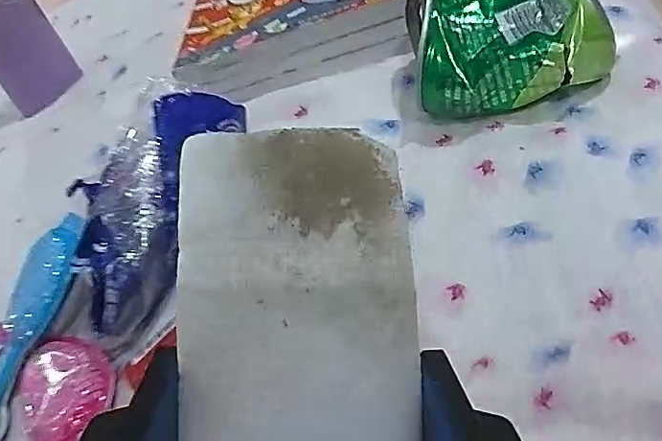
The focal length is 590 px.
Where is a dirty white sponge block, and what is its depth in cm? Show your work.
Position in the image: (298, 319)
Endpoints: (177, 323), (417, 318)
Size in the image = sqrt((417 - 177)^2 + (323 - 318)^2) = 240 px
Physical size ≈ 4.7 cm
Distance from the camera = focal length * physical size / size in the image = 590 * 4.7 / 240 = 11.6 cm
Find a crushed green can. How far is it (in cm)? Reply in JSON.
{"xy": [508, 50], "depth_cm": 20.9}
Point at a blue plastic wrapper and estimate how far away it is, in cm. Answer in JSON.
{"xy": [140, 204], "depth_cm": 21.7}
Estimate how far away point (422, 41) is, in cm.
21.4
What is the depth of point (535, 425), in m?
0.138
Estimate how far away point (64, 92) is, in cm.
43.4
